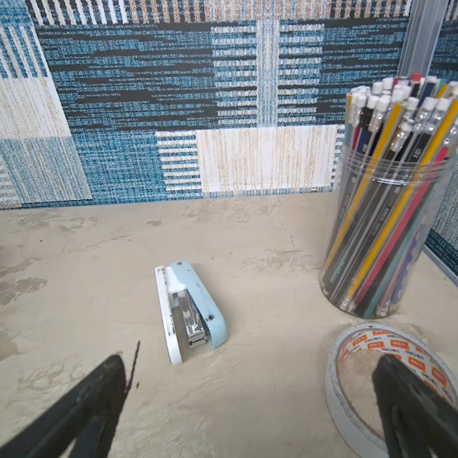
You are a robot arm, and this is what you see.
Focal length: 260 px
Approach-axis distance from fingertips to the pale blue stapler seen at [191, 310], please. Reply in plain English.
4.7 inches or so.
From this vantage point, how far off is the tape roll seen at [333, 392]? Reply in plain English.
Estimated at 7.2 inches.
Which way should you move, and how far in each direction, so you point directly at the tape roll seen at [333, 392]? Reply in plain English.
Translate 2.2 inches to the right and 3.6 inches down.
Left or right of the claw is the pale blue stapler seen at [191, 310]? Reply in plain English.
That's left.
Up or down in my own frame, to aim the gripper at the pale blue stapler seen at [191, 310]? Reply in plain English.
For pointing at the pale blue stapler seen at [191, 310], the required vertical shift in the gripper frame is down.
